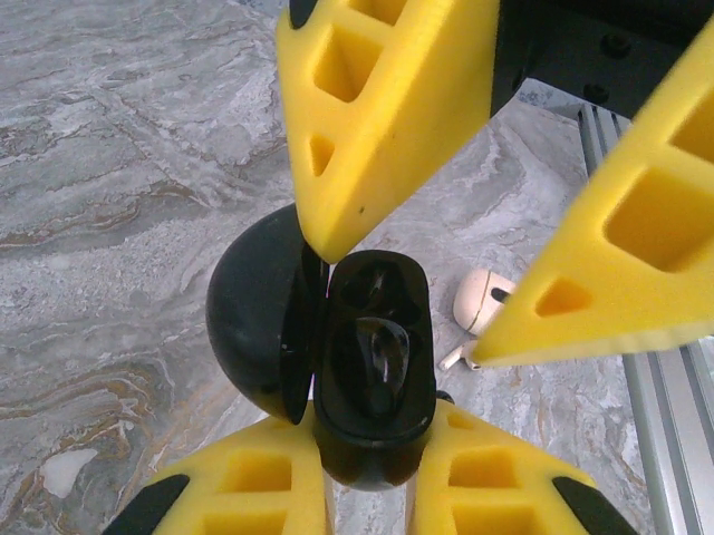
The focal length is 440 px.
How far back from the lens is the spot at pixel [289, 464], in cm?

That's 6.9 cm.

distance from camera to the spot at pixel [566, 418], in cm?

I'd say 27.4 cm.

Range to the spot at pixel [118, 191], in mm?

315 mm from the camera.

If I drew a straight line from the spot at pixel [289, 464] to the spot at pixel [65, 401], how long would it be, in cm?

About 19.8 cm.

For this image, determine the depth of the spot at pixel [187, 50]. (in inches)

18.8 in or so.

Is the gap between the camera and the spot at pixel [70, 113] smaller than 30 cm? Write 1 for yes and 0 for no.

0

